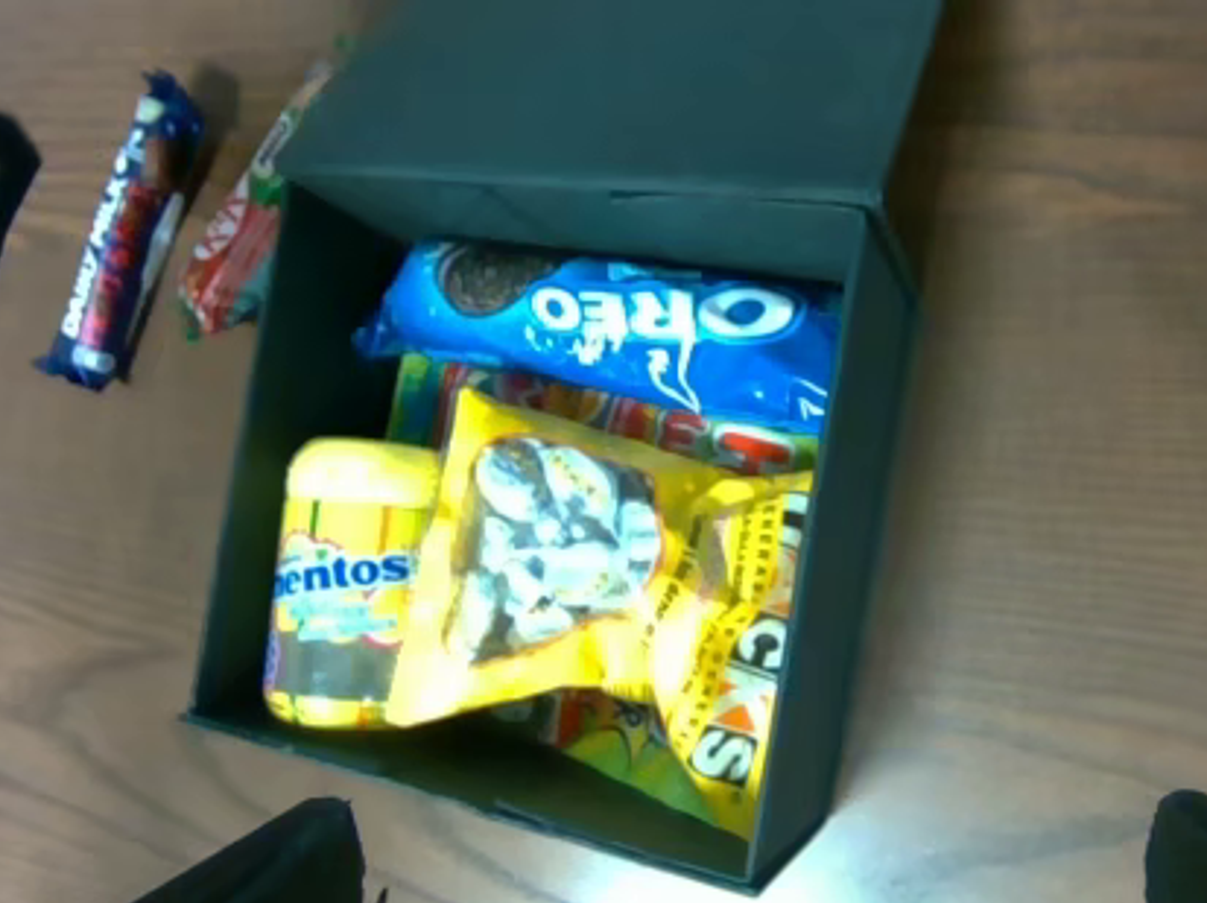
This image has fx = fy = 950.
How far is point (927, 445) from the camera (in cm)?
31.4
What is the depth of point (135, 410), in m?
0.425
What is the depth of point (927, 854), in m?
0.305
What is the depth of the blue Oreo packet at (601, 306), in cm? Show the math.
Actual size ≈ 4.2 cm
Opposite edges: (587, 387), (609, 261)
Apparent size = √((609 − 587)² + (387 − 261)²) = 128 px
Distance from the camera = focal length × actual size / apparent size = 950 × 4.2 / 128 = 31.2 cm
